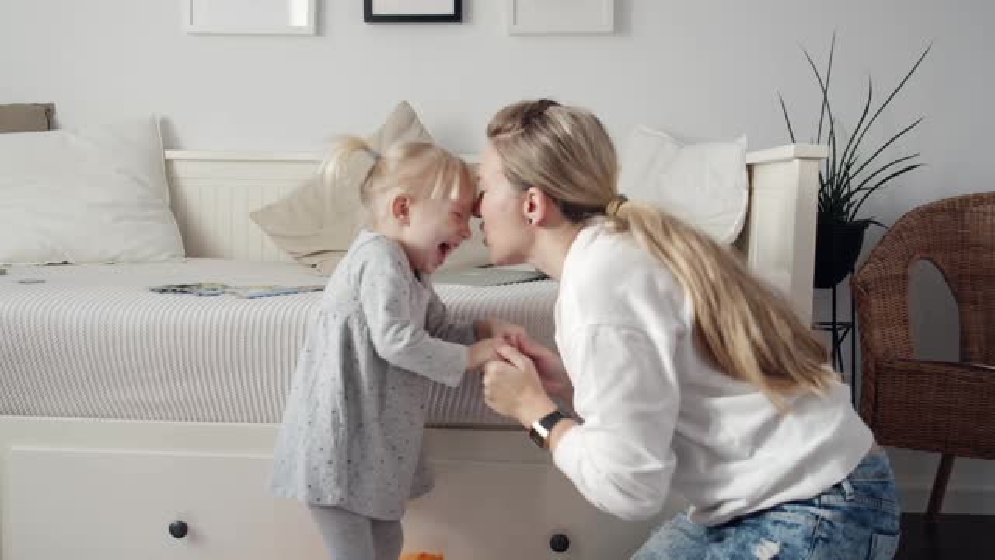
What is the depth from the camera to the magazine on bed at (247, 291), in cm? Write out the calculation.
Edge pixels: (152, 287), (320, 291)
Actual span parallel to the image plane ≈ 31.4 cm
Span in the image = √((320 - 152)² + (291 - 287)²) = 168 px
Focal length ≈ 890 px
Depth = focal length × actual span / span in the image = 890 × 31.4 / 168 = 166.3 cm
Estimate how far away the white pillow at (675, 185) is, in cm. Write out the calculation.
Edge pixels: (618, 185), (749, 185)
Actual span parallel to the image plane ≈ 29.8 cm
Span in the image = 749 - 618 = 131 px
Depth = focal length × actual span / span in the image = 890 × 29.8 / 131 = 202.5 cm
